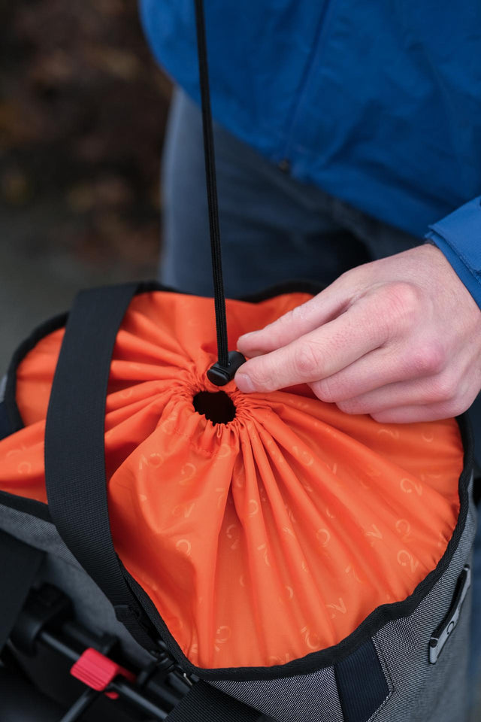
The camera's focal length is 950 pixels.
Q1. Check whether the distance from the camera to the red plastic clip is below 1 meter.
(A) Yes
(B) No
A1. A

Q2. How far does the surface at (275, 16) sit from the black webbing strap located at (87, 443)?
(A) 0.48 meters
(B) 0.31 meters
A2. B

Q3. From this vantage point, how far off is the surface at (148, 526)?
(A) 0.77 meters
(B) 0.51 meters
A3. B

Q4. Are the camera and the black webbing strap located at (87, 443) separated by more than 0.2 meters?
(A) No
(B) Yes
A4. B

